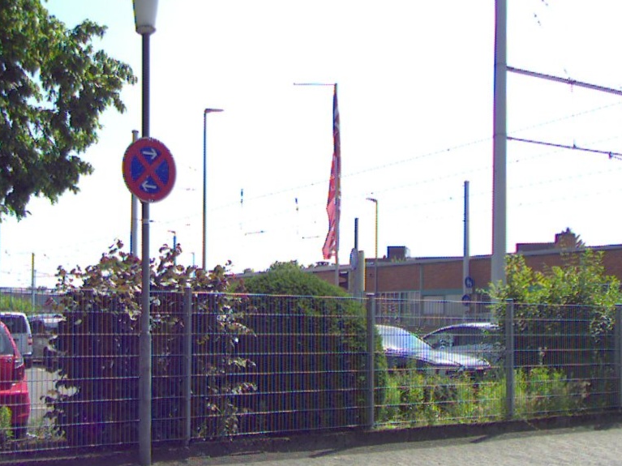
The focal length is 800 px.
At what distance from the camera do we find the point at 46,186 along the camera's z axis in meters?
7.46

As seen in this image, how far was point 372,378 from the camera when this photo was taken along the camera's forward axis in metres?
9.91

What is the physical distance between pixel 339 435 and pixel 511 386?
3.44 m

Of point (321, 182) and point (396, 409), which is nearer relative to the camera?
point (396, 409)

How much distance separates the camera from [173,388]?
8.41 meters

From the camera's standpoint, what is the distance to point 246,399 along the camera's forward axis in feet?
30.5

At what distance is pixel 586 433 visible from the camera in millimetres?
10639

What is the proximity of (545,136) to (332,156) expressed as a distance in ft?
17.0

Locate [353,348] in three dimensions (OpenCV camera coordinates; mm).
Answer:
(466, 1299, 9586)

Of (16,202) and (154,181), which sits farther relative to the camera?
(154,181)

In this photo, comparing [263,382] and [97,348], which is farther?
[263,382]

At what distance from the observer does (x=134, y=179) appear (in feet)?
24.2

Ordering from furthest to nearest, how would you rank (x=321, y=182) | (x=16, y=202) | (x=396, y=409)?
(x=321, y=182) > (x=396, y=409) > (x=16, y=202)

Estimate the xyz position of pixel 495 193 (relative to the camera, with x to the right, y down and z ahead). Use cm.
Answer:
(406, -83, 1955)

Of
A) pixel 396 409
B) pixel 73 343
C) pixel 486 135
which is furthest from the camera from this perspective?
pixel 486 135

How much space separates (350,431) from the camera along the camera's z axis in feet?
29.9

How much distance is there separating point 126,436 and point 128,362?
0.74 m

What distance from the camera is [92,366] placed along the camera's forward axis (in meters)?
7.88

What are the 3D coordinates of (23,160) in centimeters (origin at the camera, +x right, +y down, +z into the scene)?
(-268, -67, 719)

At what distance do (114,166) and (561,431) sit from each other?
669cm

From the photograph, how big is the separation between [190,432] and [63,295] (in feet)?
6.92

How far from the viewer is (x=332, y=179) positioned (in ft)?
73.4

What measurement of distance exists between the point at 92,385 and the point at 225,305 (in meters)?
1.63
